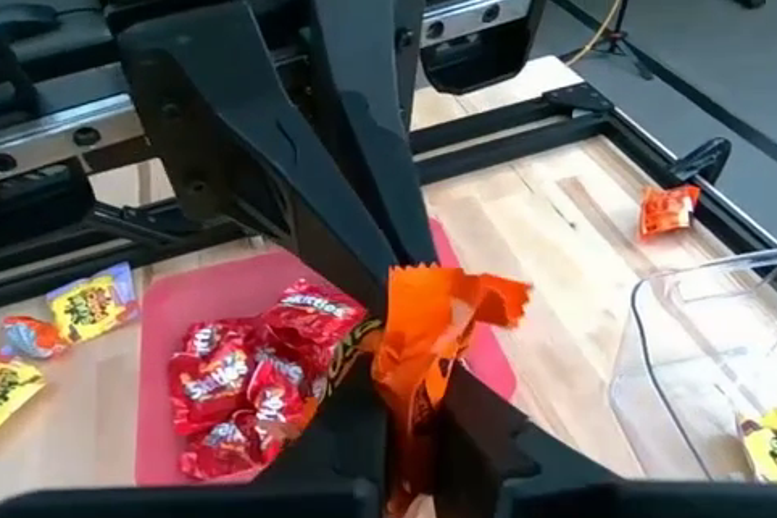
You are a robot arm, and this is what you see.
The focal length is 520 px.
In top-left-origin pixel coordinates, is the y of the candy at <92, 304> minus the y of the orange packet at <666, 208> negative or positive? Answer in JSON.
Answer:
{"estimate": "positive"}
The arm sets a ruler down so it separates the orange packet at <666, 208> from the candy at <92, 304>. Which side of the ruler is the candy at <92, 304> on in the image, left or right? Answer in JSON.
Answer:
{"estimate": "left"}
Suppose the orange packet at <666, 208> gets nudged to the left in the picture; would it end up more centred? Answer in JSON.
Answer:
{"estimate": "yes"}
Scanning the photo from top to bottom, do you reach the orange packet at <666, 208> before the candy at <92, 304>? Answer in JSON.
Answer:
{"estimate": "yes"}
If the right half of the photo were blacked out, could you still see the candy at <92, 304>? Answer in JSON.
Answer:
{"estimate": "yes"}
